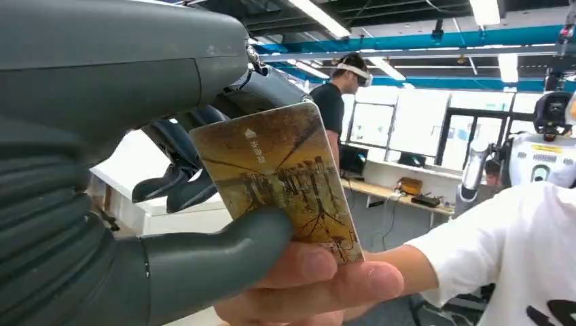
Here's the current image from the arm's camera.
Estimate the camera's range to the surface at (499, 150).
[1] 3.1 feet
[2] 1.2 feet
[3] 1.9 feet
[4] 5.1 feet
4
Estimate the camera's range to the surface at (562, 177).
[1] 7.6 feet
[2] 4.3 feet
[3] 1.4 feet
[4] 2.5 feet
2
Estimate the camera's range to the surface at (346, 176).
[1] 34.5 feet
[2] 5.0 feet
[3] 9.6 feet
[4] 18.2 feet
3
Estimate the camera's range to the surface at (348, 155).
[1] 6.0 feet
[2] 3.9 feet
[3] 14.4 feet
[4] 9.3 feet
4
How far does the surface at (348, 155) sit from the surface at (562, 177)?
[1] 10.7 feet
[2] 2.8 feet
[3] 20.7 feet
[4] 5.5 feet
4
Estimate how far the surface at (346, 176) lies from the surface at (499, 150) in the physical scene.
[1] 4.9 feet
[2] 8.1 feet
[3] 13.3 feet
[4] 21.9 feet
1
